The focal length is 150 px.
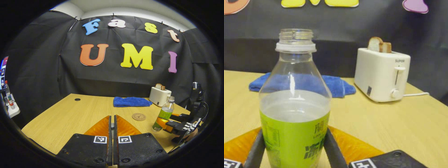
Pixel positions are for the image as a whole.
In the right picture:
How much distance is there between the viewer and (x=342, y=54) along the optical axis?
24.65 inches

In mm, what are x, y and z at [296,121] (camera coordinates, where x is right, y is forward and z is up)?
(-27, 98, -31)

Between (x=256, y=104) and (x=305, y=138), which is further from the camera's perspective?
(x=256, y=104)

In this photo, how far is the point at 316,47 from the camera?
0.610 m

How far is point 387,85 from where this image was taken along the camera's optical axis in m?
0.413

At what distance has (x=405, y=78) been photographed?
1.353 ft

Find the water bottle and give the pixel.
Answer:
[295,110]

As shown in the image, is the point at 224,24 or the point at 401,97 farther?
the point at 224,24

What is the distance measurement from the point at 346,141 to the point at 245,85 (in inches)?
19.00

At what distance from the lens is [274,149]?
10.8 cm

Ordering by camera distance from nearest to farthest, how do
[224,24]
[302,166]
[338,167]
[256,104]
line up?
[338,167] → [302,166] → [256,104] → [224,24]

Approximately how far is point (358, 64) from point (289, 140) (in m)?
0.498

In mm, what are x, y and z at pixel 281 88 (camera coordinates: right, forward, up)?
(-39, 99, -5)

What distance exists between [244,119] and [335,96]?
282 millimetres

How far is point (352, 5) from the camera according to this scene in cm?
54.2

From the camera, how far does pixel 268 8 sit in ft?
1.785

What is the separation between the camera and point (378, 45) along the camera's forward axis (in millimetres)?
478

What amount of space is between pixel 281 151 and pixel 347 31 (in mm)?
586
